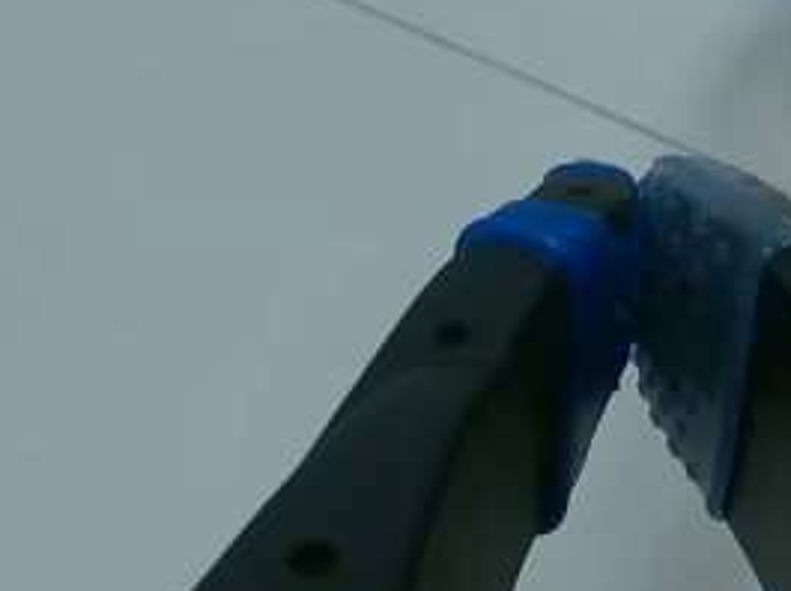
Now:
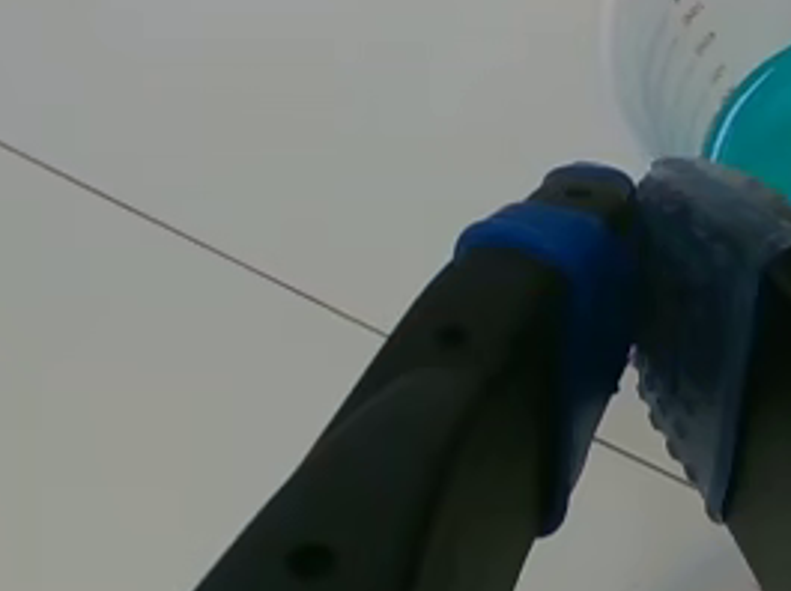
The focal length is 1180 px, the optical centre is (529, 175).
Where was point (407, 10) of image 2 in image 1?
out of view
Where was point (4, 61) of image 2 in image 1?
out of view
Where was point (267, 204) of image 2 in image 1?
out of view
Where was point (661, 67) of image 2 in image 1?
out of view
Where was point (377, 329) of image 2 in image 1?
[507, 72]
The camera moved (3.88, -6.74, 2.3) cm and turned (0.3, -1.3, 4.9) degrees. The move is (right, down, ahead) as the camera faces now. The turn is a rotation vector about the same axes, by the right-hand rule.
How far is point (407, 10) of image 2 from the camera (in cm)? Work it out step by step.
Same point in image 1: out of view, so can't triangulate
Estimated depth: about 35.5 cm
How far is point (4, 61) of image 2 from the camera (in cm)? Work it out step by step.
Same point in image 1: out of view, so can't triangulate
Estimated depth: about 40.2 cm
